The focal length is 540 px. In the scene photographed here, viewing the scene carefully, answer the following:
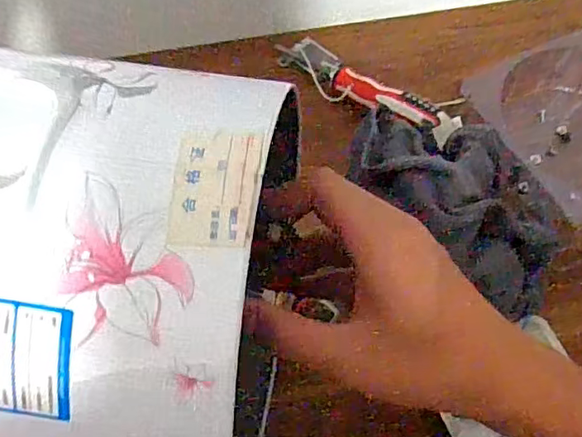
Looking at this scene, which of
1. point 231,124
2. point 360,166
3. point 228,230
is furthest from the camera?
point 360,166

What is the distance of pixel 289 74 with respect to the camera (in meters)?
0.489

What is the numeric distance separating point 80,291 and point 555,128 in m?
0.425

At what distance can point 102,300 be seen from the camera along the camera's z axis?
0.625 ft

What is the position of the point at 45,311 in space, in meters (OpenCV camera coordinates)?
(-0.084, 0.032, 0.193)

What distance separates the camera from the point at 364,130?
1.305ft

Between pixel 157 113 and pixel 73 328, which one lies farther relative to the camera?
pixel 157 113

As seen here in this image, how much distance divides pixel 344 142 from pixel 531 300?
6.61 inches

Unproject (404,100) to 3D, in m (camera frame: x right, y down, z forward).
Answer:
(0.095, -0.099, 0.450)

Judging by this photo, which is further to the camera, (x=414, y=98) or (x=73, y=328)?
(x=414, y=98)

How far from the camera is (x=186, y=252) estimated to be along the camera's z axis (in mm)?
190

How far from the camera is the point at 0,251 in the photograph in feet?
0.630

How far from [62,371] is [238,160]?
0.316 feet

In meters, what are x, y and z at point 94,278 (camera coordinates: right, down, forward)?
(-0.067, 0.021, 0.191)

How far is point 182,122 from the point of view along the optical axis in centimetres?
21.1

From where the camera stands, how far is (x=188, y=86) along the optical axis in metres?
0.230

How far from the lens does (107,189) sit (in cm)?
19.6

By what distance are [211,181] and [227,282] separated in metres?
0.037

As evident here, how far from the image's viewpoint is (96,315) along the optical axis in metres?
0.191

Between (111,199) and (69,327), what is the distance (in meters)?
0.046

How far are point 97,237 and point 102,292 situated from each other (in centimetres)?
1.9

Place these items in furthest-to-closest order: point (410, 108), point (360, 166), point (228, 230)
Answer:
point (410, 108)
point (360, 166)
point (228, 230)
